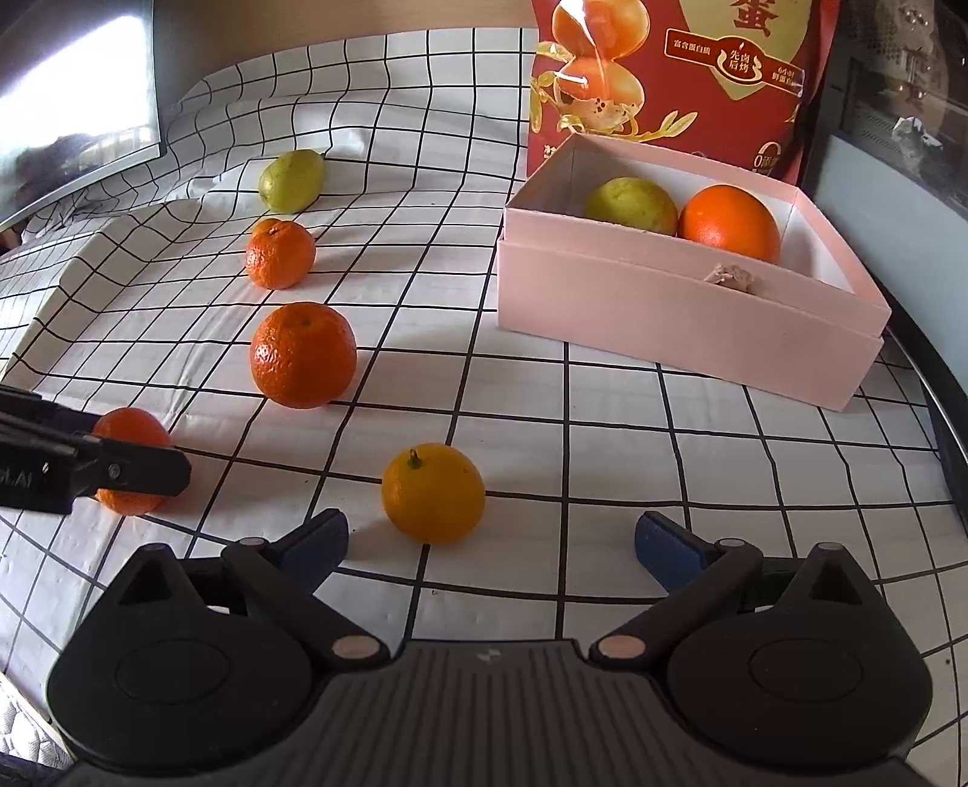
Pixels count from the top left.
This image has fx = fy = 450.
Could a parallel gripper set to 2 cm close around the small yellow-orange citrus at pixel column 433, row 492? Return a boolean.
False
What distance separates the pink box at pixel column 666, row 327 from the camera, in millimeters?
Around 202 mm.
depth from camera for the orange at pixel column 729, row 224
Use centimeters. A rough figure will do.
Around 23 cm.
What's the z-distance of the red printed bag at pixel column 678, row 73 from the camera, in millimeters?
Around 257 mm.
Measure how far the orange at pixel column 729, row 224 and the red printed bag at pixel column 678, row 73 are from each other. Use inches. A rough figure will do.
Around 6 in.
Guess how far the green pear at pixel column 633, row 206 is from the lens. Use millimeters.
Around 239 mm.
